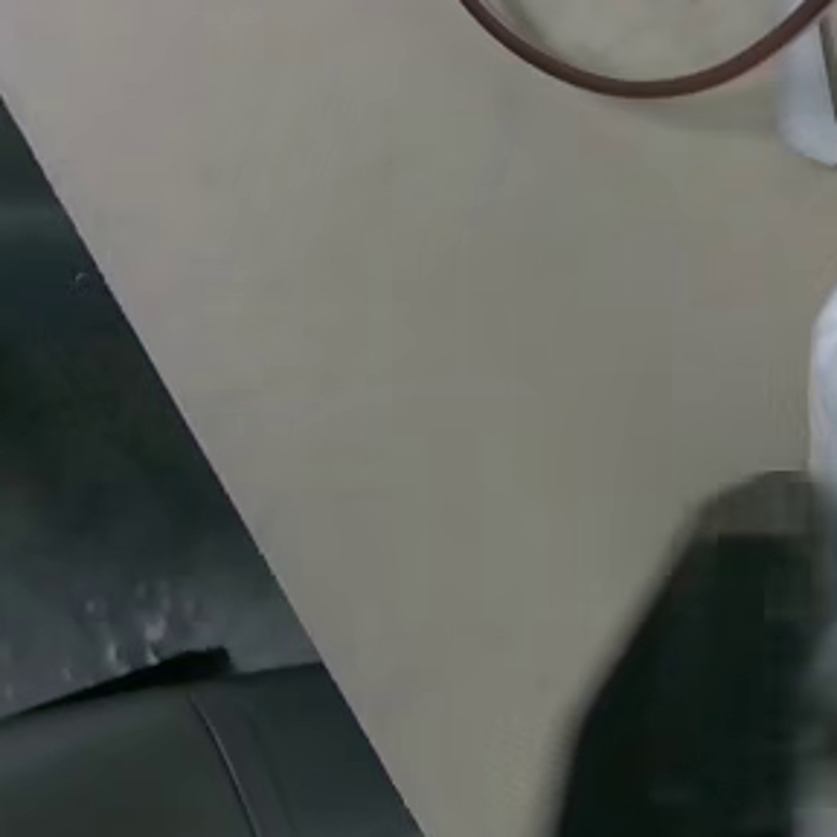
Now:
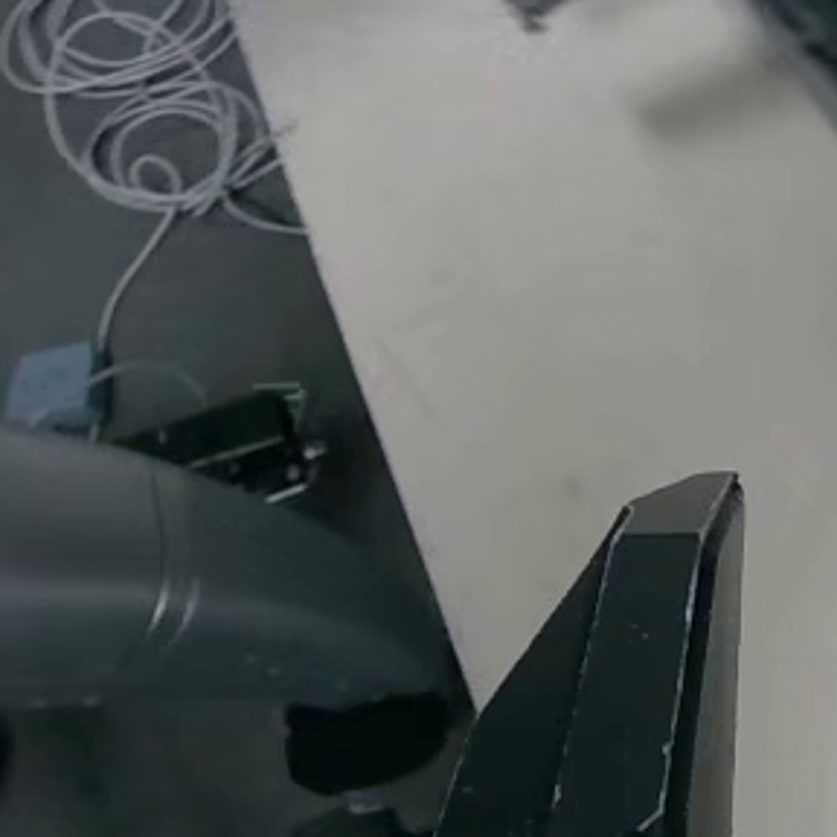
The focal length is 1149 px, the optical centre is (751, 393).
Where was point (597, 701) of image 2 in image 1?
on the gripper
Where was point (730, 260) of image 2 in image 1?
out of view
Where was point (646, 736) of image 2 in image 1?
on the gripper
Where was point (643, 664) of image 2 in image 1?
on the gripper
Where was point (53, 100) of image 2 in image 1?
out of view
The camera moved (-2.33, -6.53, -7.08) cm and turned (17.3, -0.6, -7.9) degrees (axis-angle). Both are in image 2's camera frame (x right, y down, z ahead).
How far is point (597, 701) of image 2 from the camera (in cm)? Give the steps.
Match in image 1: it moves with the camera, so can't triangulate
Depth ~ 6.7 cm
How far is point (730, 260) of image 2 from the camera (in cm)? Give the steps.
Match in image 1: out of view, so can't triangulate
Depth ~ 22.4 cm
